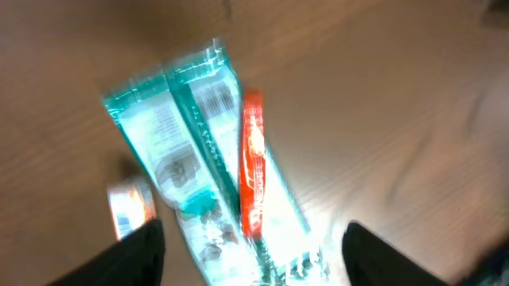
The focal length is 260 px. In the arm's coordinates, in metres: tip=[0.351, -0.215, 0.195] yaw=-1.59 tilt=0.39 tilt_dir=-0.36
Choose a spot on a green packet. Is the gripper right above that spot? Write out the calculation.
Green packet: at (202, 76)
Going straight down, the gripper lands at: (231, 157)
Error right in the image ≈ -0.032 m
Error up in the image ≈ 0.086 m
Image right, in the arm's axes = (cos(yaw), sin(yaw)) = (cos(-1.59), sin(-1.59)) = (-0.019, -1.000)
Image up, in the arm's axes = (-sin(yaw), cos(yaw)) = (1.000, -0.019)
Move = error right × image right + error up × image up = -0.032 × (-0.019, -1.000) + 0.086 × (1.000, -0.019) = (0.087, 0.030) m
Goal = tip + move = (0.351, -0.215) + (0.087, 0.030) = (0.438, -0.185) m
Distance to move = √(0.087² + 0.030²) = 0.092 m
Lined up (within 0.02 m)? 0.092 ≥ 0.02, so no
